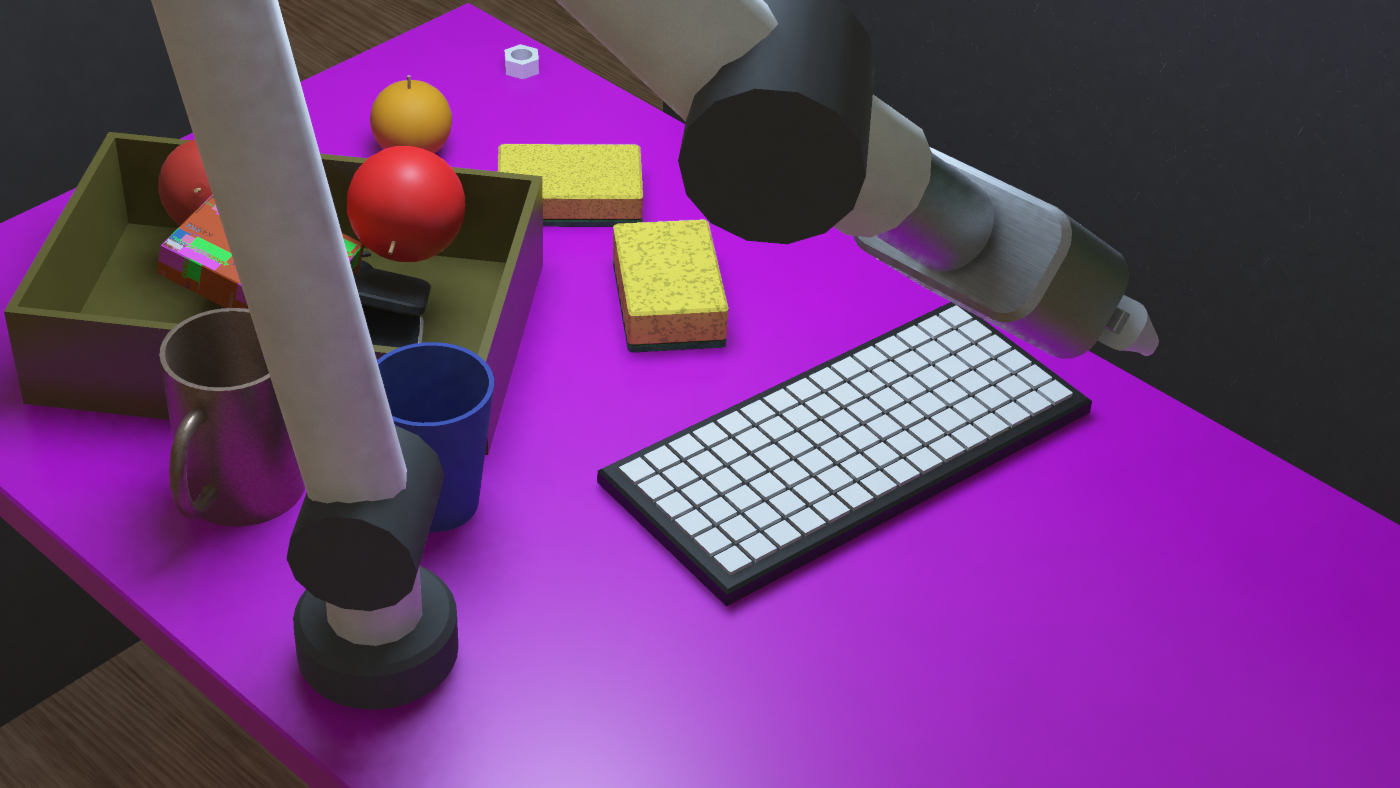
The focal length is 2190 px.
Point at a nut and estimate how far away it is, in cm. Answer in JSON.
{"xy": [521, 61], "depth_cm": 170.0}
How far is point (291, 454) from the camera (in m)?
1.310
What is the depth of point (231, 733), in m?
2.278
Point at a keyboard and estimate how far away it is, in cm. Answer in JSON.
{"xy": [840, 449], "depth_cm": 136.7}
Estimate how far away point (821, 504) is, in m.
1.329
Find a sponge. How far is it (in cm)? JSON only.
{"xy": [669, 286], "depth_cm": 145.9}
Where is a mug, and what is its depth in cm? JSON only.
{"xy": [226, 425], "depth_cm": 126.6}
